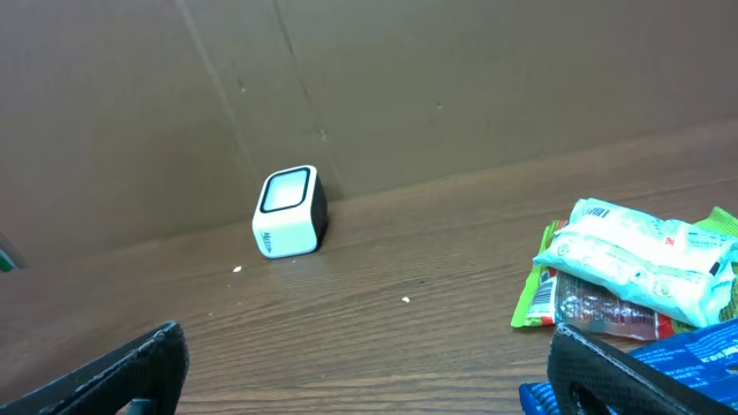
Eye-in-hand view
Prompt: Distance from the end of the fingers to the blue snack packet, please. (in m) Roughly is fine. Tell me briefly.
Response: 0.21 m.

